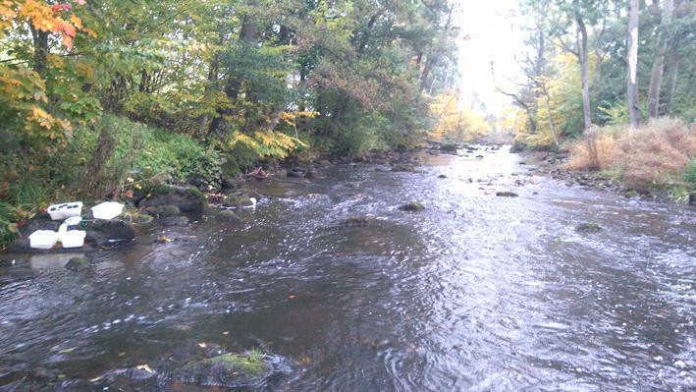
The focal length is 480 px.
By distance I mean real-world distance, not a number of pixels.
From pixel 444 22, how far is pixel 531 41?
12.5 metres

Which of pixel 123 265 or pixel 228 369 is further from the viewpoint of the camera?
pixel 123 265

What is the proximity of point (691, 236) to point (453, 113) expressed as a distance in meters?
49.1

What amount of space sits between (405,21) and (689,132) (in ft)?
48.7

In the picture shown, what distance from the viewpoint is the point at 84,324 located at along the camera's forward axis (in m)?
5.30

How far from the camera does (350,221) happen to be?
1080 cm

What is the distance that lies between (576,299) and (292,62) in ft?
43.8

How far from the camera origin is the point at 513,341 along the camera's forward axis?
5.12 m

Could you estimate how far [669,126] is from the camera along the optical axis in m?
17.6

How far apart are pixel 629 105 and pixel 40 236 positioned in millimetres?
26137

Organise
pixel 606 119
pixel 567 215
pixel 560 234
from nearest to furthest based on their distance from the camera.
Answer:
1. pixel 560 234
2. pixel 567 215
3. pixel 606 119

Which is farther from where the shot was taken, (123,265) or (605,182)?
(605,182)

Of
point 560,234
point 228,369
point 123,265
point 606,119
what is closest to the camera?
point 228,369

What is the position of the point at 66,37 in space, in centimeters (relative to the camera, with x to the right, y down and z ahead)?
(-304, -170, 519)

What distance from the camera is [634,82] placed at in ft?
80.7

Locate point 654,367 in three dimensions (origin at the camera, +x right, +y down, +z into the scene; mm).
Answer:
(2905, 1630, 4570)

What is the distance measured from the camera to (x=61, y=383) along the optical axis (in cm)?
408

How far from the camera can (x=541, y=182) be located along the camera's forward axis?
19.5 meters

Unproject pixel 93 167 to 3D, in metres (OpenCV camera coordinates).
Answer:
(-5.07, -0.57, 9.62)

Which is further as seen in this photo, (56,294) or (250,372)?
(56,294)

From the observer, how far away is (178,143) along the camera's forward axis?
1402 centimetres

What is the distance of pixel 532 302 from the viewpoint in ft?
20.5

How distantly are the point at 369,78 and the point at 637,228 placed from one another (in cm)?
1468
